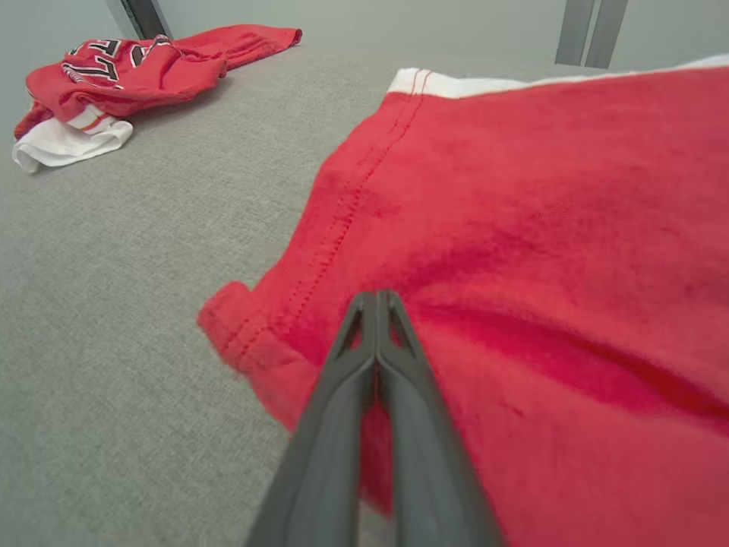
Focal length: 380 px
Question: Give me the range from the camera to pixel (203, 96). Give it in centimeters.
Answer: 33.8 cm

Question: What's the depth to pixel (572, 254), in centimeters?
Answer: 9.4 cm

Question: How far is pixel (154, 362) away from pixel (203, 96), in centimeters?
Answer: 27.2 cm

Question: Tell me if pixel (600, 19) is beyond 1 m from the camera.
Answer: No

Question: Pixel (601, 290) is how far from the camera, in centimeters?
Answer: 8.9 cm

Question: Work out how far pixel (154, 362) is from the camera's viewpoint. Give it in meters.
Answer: 0.162 m

